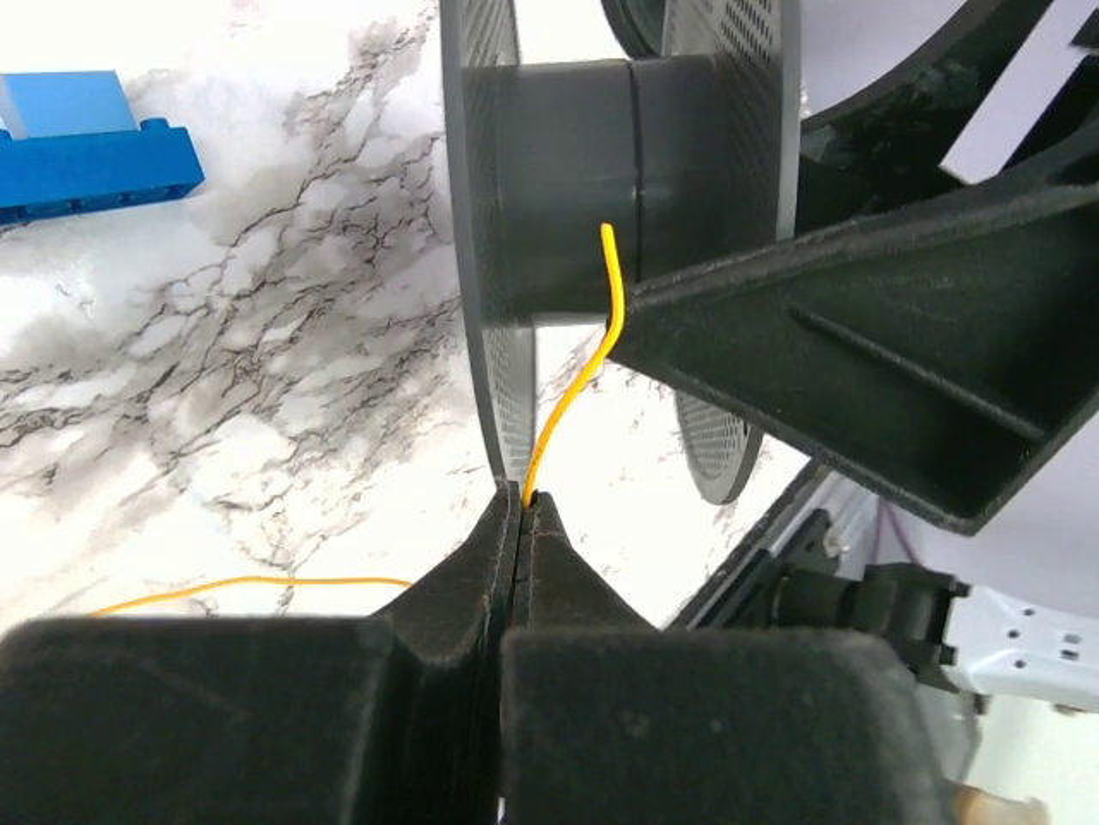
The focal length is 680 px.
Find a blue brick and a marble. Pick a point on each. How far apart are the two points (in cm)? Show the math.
Blue brick: at (52, 103), depth ≈ 21.5 cm
Marble: at (237, 396), depth ≈ 28.5 cm
Difference in the image plane ≈ 9.5 cm
Depth difference = 28.5 − 21.5 = 7.0 cm
Distance = √(difference in the image plane² + depth difference²) = √(9.5² + 7.0²) = 11.8 cm
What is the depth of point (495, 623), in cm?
7.9
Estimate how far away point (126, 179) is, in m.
0.228
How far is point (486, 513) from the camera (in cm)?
12.8
